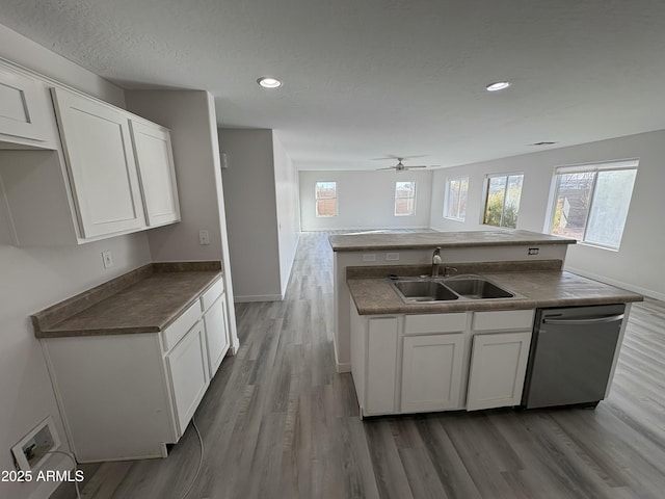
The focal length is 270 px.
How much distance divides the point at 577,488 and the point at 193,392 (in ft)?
7.72

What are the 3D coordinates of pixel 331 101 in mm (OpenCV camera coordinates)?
(-5, -1295, 2346)

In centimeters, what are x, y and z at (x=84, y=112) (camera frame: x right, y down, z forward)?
(-132, -73, 143)

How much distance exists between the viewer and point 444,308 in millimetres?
1681

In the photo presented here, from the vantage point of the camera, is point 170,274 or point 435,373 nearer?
point 435,373

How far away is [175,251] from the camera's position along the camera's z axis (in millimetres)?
2416

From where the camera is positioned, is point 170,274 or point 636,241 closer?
point 170,274

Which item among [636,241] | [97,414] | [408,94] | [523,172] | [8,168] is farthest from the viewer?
[523,172]

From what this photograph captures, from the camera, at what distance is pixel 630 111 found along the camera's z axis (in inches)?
107

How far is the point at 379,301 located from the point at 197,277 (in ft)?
5.13

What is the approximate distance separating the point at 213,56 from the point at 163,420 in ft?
7.14

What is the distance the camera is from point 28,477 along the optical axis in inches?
52.8

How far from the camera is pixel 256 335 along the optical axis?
3.08m

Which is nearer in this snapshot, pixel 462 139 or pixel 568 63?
pixel 568 63

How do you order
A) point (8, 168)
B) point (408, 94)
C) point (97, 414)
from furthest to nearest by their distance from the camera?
point (408, 94)
point (97, 414)
point (8, 168)

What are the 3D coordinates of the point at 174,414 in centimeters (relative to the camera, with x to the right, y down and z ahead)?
(-96, 100, 162)

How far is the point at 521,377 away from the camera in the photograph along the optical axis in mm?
1869

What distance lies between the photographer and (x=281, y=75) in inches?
71.3

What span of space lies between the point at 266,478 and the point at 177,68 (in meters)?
2.56

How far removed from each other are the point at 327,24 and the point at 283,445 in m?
2.40

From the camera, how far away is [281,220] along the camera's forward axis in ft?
13.6

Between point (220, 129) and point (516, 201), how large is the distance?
21.0 feet

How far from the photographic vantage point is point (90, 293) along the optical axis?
1730 millimetres
